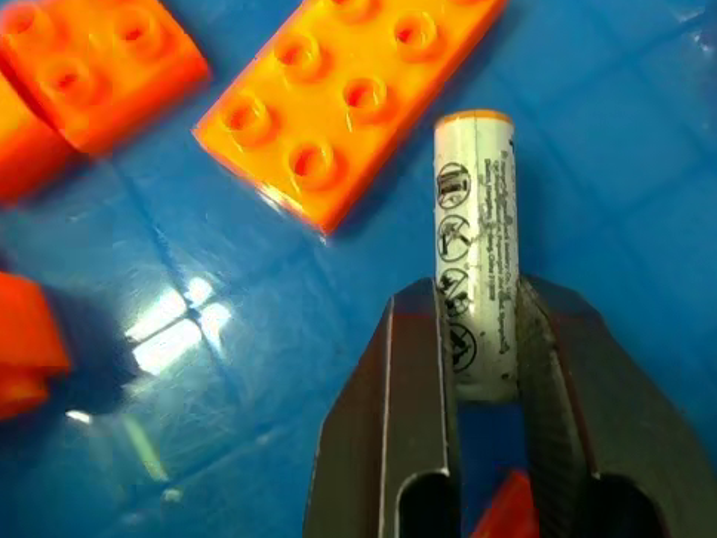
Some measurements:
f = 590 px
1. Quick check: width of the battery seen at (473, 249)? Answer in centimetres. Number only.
1.3
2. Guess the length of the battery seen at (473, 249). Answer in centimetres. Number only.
4.9
